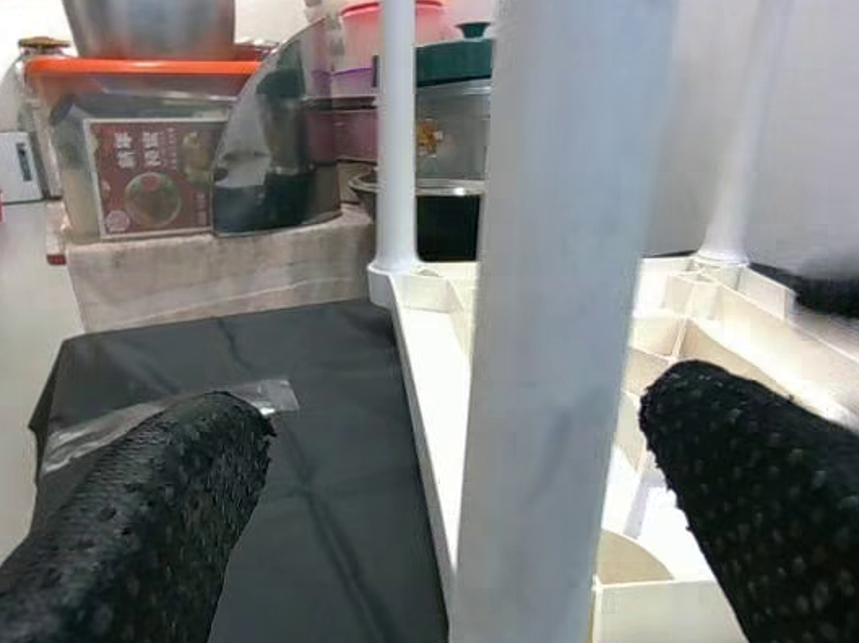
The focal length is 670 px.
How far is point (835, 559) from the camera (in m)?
0.064
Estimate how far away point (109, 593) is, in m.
0.059
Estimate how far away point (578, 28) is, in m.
0.109
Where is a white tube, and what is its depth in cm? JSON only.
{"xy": [583, 49], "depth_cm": 10.9}
